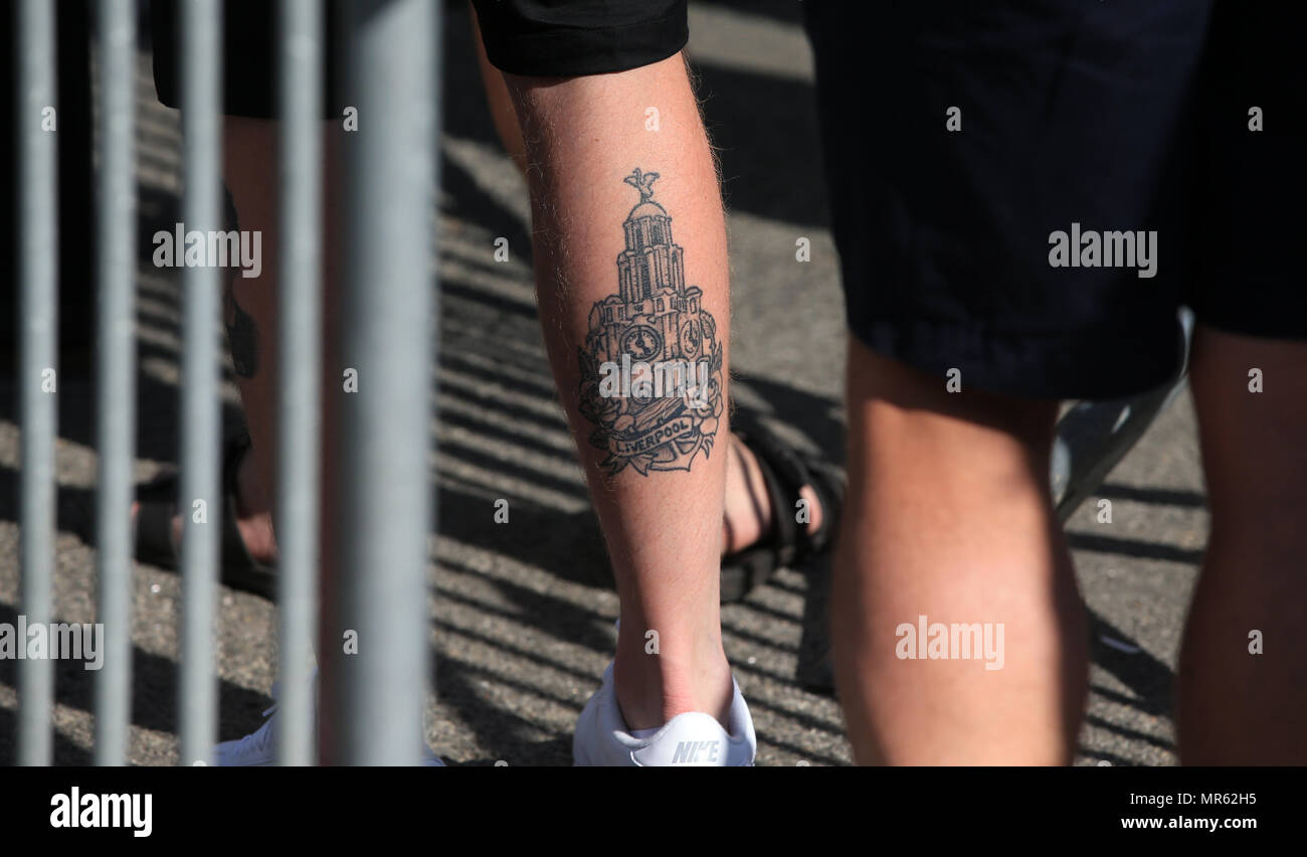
The camera's distance to the black sandal @ (783, 522) comes out to 1.58 meters.
